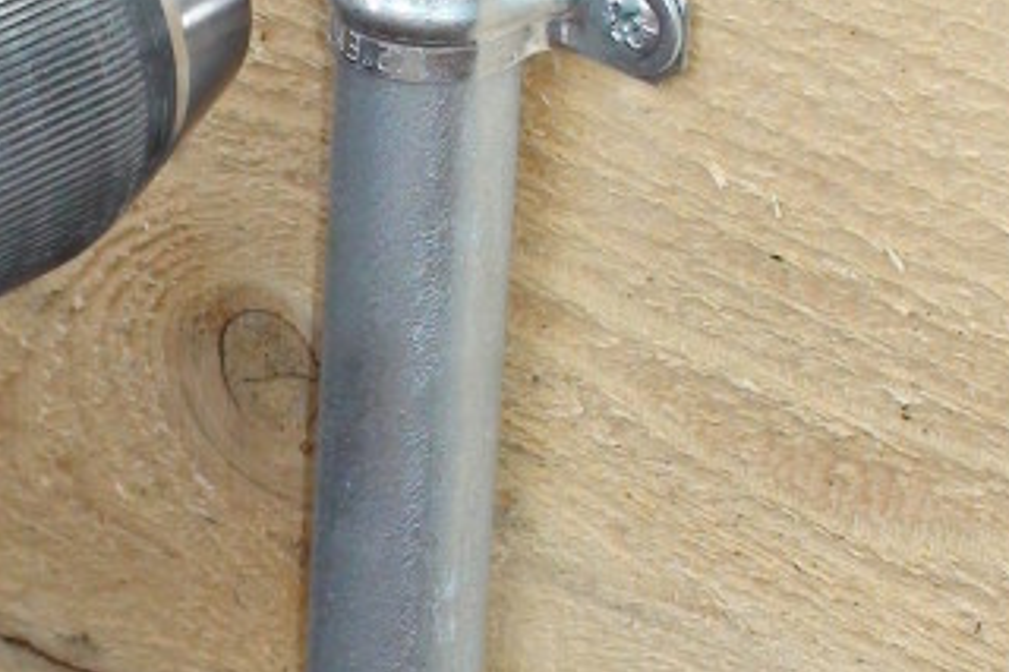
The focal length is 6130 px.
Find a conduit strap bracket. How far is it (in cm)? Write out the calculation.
Pixel: (509, 7)
Edge pixels: (332, 4), (685, 7)
Apparent span = sqrt((685 - 332)^2 + (7 - 4)^2) = 353 px
Physical span ≈ 4.0 cm
Depth = focal length * physical span / apparent span = 6130 * 4.0 / 353 = 69.5 cm
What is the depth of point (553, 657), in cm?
75.4
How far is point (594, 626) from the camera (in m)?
0.75
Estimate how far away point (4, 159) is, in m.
0.69
